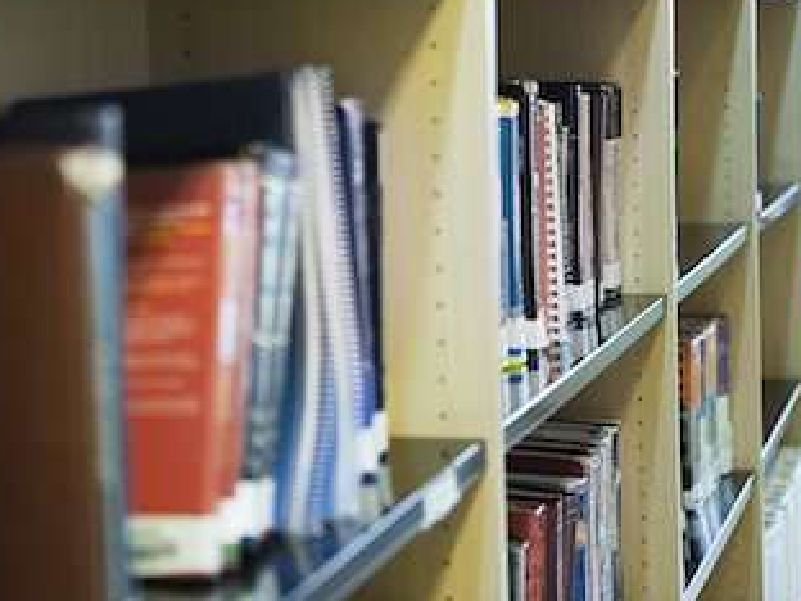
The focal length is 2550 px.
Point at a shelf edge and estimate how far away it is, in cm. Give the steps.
Position in the image: (581, 373)
Endpoints: (504, 440), (663, 304)
Span in the image = √((663 − 504)² + (440 − 304)²) = 209 px
Real span ≈ 19.2 cm
Depth = focal length × real span ÷ span in the image = 2550 × 19.2 ÷ 209 = 234.3 cm
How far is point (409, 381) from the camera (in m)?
2.121
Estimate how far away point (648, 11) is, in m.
2.826
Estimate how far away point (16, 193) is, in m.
1.545
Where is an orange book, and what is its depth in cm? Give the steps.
Position in the image: (188, 360)
Endpoints: (178, 576), (193, 165)
Span in the image = √((193 − 178)² + (576 − 165)²) = 411 px
Real span ≈ 27.7 cm
Depth = focal length × real span ÷ span in the image = 2550 × 27.7 ÷ 411 = 171.9 cm
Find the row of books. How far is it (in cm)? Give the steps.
Position in the image: (555, 227)
Endpoints: (545, 386), (566, 83)
Span in the image = √((566 − 545)² + (386 − 83)²) = 304 px
Real span ≈ 30.2 cm
Depth = focal length × real span ÷ span in the image = 2550 × 30.2 ÷ 304 = 253.3 cm
